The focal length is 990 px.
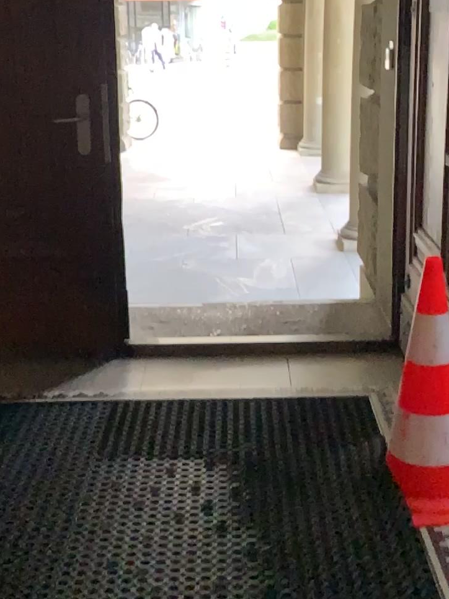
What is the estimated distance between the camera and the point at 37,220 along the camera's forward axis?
13.5 ft

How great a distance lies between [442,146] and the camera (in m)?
3.03

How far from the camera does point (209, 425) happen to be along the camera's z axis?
143 inches

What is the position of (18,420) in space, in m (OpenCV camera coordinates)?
(-0.75, 0.44, 3.67)

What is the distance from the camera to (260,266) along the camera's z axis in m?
4.86

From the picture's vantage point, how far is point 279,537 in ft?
9.36

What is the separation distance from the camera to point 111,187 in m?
4.22

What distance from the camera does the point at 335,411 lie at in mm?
3713

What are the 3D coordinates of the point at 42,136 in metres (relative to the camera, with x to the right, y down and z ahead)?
(-0.74, -0.66, 4.02)

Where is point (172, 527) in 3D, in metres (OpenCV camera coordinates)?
(-0.15, 0.66, 2.91)

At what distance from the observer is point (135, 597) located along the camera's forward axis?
2591 millimetres

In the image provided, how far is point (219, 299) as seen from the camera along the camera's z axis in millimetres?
4643
